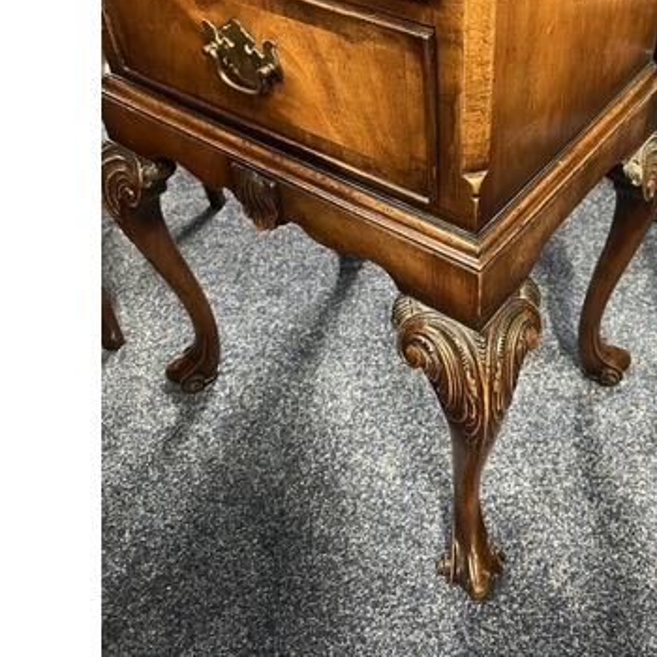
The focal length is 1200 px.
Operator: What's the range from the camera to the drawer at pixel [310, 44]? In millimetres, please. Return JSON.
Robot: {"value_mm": 902}
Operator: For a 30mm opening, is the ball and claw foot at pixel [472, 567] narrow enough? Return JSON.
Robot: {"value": false}
